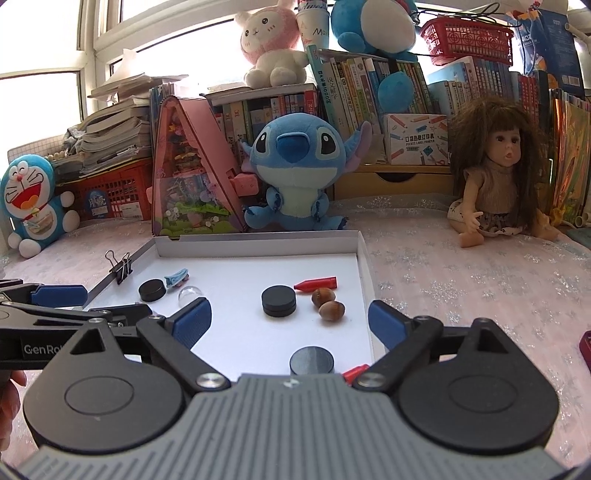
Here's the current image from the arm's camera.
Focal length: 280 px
Which direction, left or right, would you tug the black disc located at (152, 290) to get it nearer the middle of the image?
A: left B: right
B
If the arm is centered on the black puck located at (277, 299) and needs to be centered on the black disc located at (152, 290), does it move right or left in the camera view?
A: left B: right
A
